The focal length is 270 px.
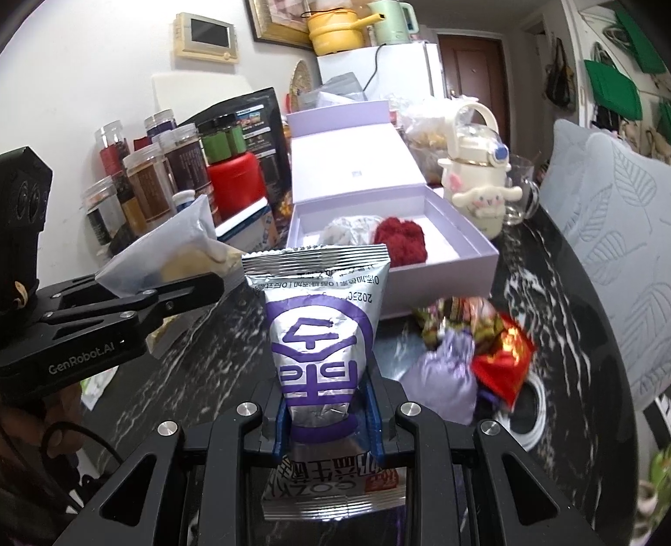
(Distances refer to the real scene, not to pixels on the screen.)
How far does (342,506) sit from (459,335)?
0.439 ft

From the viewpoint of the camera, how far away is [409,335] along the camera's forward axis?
0.25 meters

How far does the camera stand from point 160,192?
300 mm

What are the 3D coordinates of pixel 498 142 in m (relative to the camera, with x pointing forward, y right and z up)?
(0.266, 0.208, 0.168)

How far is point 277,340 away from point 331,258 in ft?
0.14

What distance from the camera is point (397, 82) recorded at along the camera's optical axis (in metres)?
0.87

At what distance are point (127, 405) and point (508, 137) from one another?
4332 mm

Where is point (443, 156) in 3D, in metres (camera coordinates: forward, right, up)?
(0.508, 0.235, 0.254)

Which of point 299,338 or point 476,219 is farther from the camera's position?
point 476,219

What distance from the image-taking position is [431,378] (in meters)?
0.16

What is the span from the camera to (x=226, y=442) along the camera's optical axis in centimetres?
5.8

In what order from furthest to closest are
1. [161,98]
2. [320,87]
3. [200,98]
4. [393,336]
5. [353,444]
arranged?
[320,87]
[200,98]
[161,98]
[393,336]
[353,444]

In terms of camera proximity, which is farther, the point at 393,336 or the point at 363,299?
the point at 393,336

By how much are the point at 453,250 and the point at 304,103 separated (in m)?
0.63

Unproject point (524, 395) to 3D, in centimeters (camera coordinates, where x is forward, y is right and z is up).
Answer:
(16.5, 15.9, -9.9)

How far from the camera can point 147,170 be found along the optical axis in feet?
0.90

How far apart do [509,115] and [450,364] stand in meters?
4.04

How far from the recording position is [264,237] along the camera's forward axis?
1.354 ft

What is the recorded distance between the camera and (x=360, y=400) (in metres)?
0.08

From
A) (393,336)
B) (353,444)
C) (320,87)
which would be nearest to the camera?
(353,444)

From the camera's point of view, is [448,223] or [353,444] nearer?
[353,444]

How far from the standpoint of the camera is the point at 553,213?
24.41 inches

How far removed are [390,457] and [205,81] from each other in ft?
2.61
